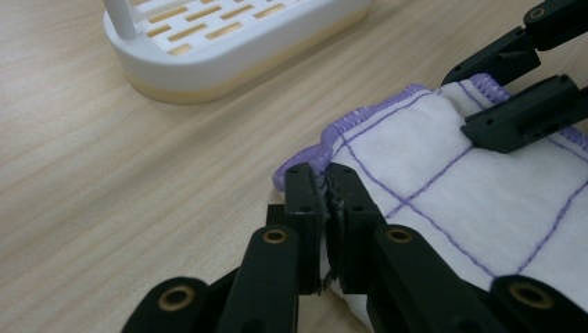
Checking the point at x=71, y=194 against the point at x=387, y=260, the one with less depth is the point at x=387, y=260.
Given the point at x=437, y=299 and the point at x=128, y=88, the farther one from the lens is the point at x=128, y=88.
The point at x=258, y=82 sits 157 mm from the camera.
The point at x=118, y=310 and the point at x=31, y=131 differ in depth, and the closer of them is the point at x=118, y=310.
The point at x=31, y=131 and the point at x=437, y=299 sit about 159 mm from each other.
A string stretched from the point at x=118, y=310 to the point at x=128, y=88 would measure 100 mm.
